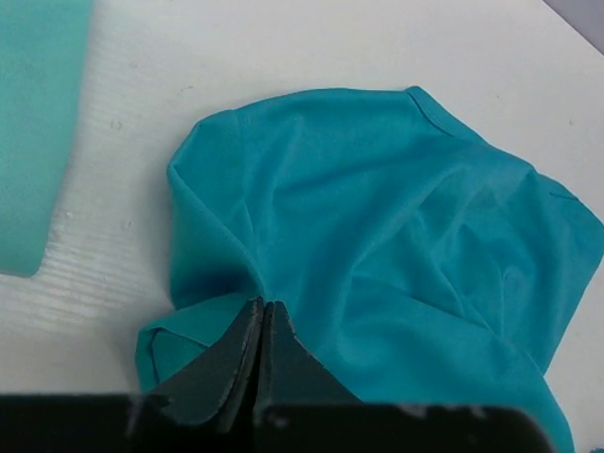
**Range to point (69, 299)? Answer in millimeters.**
187mm from the camera.

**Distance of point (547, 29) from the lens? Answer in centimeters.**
The camera is 41.5cm from point (547, 29).

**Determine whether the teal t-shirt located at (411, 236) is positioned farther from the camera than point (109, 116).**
yes

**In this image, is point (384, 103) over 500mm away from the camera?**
no

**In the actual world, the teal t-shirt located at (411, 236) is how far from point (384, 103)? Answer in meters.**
roughly 0.080m

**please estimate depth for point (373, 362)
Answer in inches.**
The depth is 10.5in.

